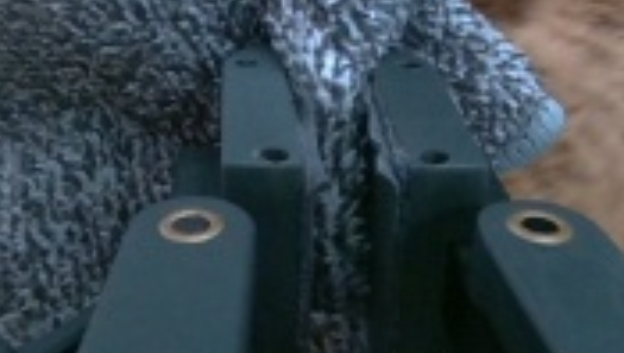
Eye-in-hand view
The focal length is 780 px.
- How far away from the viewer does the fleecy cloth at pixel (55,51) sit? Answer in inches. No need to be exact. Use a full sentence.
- Along the camera's viewing axis, the fleecy cloth at pixel (55,51) is 5 inches out.
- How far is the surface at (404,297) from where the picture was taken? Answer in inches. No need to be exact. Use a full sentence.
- The estimated depth of the surface at (404,297) from the camera is 4 inches.
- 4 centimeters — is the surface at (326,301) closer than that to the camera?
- No
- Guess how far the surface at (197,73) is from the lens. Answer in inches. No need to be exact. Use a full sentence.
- In camera coordinates, the surface at (197,73) has a depth of 5 inches.
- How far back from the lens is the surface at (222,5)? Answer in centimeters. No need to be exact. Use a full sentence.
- The surface at (222,5) is at a depth of 11 centimeters.
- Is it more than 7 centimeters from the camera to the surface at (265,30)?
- Yes
